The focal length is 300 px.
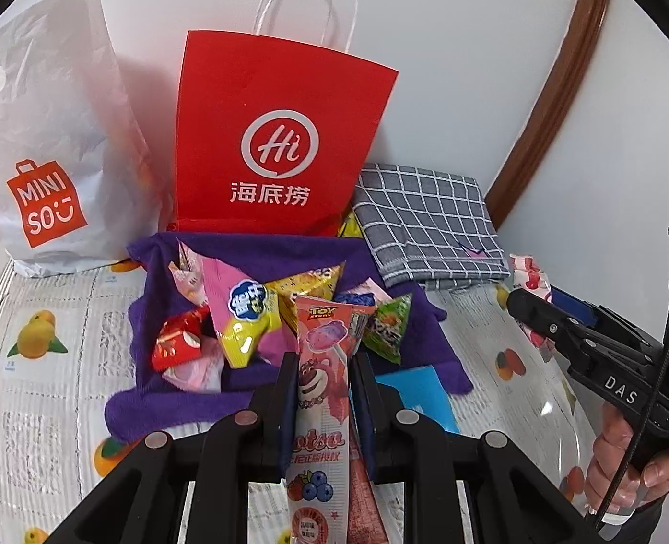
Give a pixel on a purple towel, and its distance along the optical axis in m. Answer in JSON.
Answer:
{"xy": [157, 399], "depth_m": 0.183}

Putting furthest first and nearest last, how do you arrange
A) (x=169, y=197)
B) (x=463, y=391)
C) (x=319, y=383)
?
1. (x=169, y=197)
2. (x=463, y=391)
3. (x=319, y=383)

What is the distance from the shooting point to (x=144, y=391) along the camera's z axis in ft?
0.60

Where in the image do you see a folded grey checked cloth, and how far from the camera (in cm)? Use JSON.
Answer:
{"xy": [430, 227], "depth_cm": 47.4}

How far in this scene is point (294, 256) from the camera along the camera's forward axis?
387mm

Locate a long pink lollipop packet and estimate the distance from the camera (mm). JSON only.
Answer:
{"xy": [320, 409], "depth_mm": 92}

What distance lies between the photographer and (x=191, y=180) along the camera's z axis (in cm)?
28.7

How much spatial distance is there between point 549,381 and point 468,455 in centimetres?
47.3

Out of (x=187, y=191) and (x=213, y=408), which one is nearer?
(x=213, y=408)

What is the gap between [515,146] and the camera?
56.6cm

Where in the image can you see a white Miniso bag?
(47, 155)

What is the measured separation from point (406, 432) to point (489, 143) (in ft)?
2.19

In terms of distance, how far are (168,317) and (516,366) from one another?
0.48m

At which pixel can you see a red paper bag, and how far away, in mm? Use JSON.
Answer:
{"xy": [282, 136], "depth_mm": 286}

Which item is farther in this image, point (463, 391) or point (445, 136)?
point (445, 136)

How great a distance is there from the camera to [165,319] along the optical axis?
259 millimetres

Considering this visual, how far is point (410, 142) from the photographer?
48.9 centimetres

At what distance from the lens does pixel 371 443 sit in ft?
0.23

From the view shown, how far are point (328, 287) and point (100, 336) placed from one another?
253 millimetres

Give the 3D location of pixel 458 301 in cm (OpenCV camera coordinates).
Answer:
(20.7, 4.6, 45.9)

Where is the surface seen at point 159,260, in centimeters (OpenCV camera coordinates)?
(-19.4, -1.5, 28.7)

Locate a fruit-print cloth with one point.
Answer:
(42,318)

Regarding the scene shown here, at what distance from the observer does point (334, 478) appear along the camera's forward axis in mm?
75
